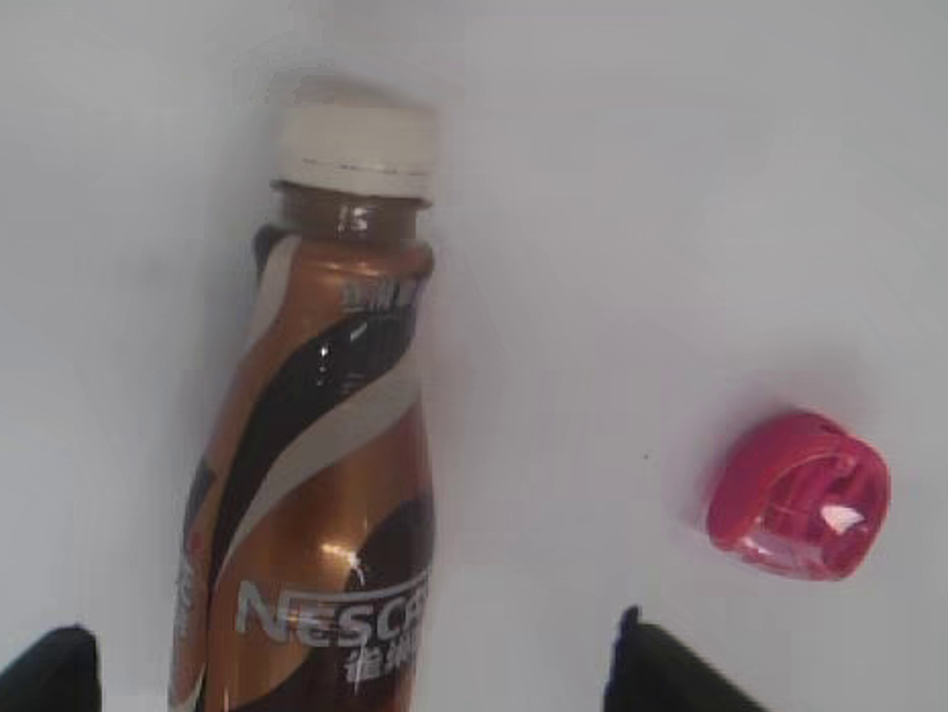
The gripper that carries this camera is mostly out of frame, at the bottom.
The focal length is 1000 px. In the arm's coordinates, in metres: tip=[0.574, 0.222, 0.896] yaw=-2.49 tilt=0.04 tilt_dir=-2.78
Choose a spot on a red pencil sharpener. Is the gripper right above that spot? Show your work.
Red pencil sharpener: pixel (804, 492)
Where the gripper would land: (336, 441)
Gap right in the image ~ 0.115 m
Gap up in the image ~ -0.030 m
Image right, in the arm's axes = (cos(yaw), sin(yaw)) = (cos(-2.49), sin(-2.49)) = (-0.795, -0.606)
Image up, in the arm's axes = (-sin(yaw), cos(yaw)) = (0.606, -0.795)
Move = gap right * image right + gap up * image up = 0.115 * (-0.795, -0.606) + (-0.030) * (0.606, -0.795) = (-0.110, -0.046) m
Target = tip + move = (0.574, 0.222) + (-0.110, -0.046) = (0.464, 0.176) m
Length of the move = sqrt((-0.110)**2 + (-0.046)**2) = 0.119 m
Lined up (within 0.02 m)? 0.119 >= 0.02, so no
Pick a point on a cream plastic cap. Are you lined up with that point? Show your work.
Cream plastic cap: pixel (349, 141)
Where the gripper would land: (336, 441)
Gap right in the image ~ 0.002 m
Gap up in the image ~ 0.056 m
Image right, in the arm's axes = (cos(yaw), sin(yaw)) = (cos(-2.49), sin(-2.49)) = (-0.795, -0.606)
Image up, in the arm's axes = (-sin(yaw), cos(yaw)) = (0.606, -0.795)
Move = gap right * image right + gap up * image up = 0.002 * (-0.795, -0.606) + 0.056 * (0.606, -0.795) = (0.032, -0.046) m
Target = tip + move = (0.574, 0.222) + (0.032, -0.046) = (0.606, 0.176) m
Length of the move = sqrt(0.032**2 + (-0.046)**2) = 0.056 m
Lined up (within 0.02 m)? 0.056 >= 0.02, so no
